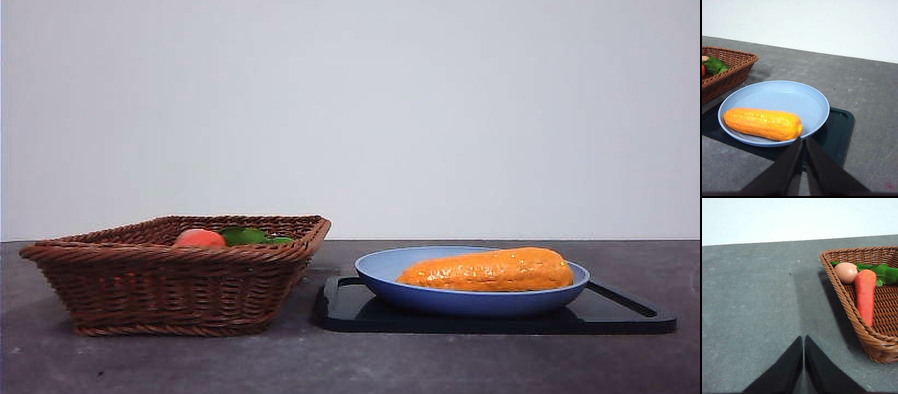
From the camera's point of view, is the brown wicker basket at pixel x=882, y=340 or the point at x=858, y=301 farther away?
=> The point at x=858, y=301
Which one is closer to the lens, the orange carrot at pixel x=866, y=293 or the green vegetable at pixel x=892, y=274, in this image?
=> The orange carrot
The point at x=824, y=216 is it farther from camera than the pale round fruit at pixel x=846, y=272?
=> Yes
